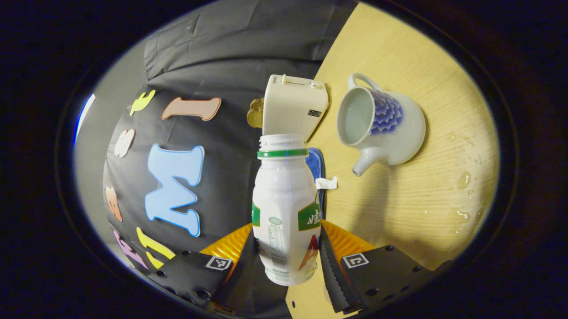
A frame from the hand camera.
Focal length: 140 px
Depth ordering question: the teapot located at (379, 126) in front of the white toaster located at (293, 106) relative to the camera? -> yes
Can you tell how far the surface at (309, 91) is from the camera? -> 309mm
distance from camera to the blue cloth located at (317, 170)? -> 322mm
Checking: how far is the surface at (181, 174) from my camera right now? -> 440mm
How far into the scene is the surface at (195, 204), counting from the camera? -> 421mm
Which one is more distant from the lens: the surface at (197, 248) or the surface at (392, 134)? -> the surface at (197, 248)
Depth reading at the surface at (269, 62)? -> 543mm
Could you tell me how far apart the blue cloth located at (317, 170) and the white toaster located at (293, 106) really are? -> 189mm
